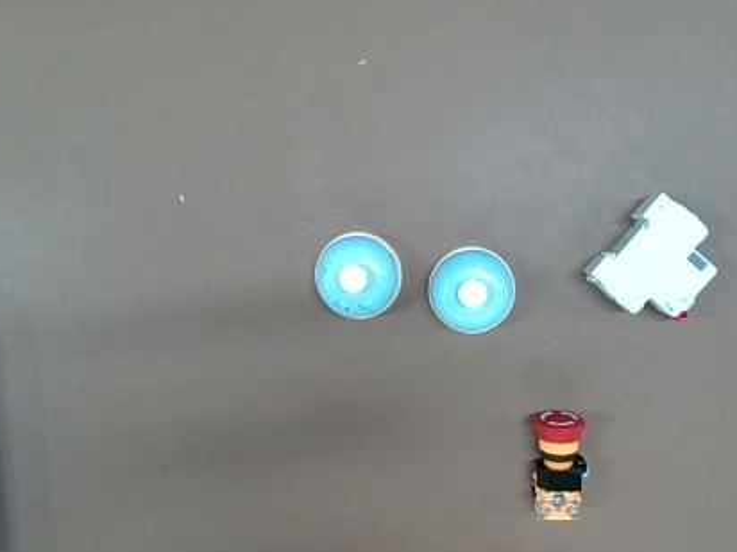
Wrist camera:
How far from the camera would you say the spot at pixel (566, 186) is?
0.500 metres
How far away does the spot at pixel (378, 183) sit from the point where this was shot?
0.520 metres
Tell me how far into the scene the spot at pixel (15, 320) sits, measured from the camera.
0.566 metres
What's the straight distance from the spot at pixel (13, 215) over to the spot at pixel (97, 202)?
0.068 metres
